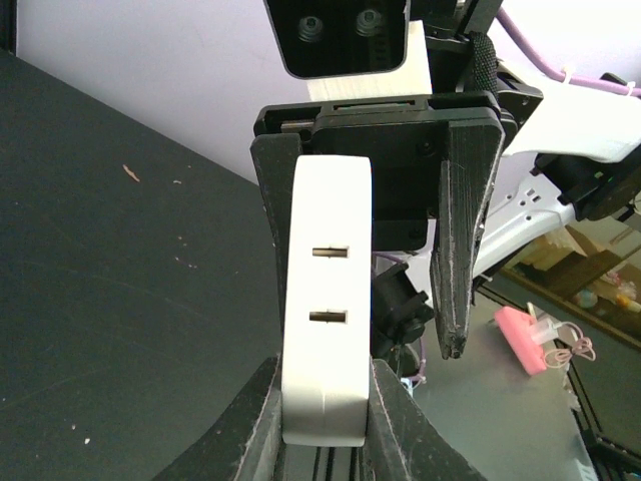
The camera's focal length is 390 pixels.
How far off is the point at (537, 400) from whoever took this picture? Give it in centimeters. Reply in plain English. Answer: Looking through the camera, the point at (537, 400) is about 71.7 centimeters away.
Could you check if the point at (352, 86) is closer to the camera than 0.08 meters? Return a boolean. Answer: false
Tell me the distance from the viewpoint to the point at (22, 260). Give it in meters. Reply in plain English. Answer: The range from the camera to the point at (22, 260) is 0.433 meters.
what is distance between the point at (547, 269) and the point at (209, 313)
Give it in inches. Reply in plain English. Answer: The real-world distance between the point at (547, 269) and the point at (209, 313) is approximately 112.6 inches.
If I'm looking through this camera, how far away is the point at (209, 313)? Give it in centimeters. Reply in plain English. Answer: The camera is separated from the point at (209, 313) by 50.6 centimeters.
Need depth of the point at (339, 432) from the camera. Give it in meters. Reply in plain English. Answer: The point at (339, 432) is at a depth of 0.073 meters.
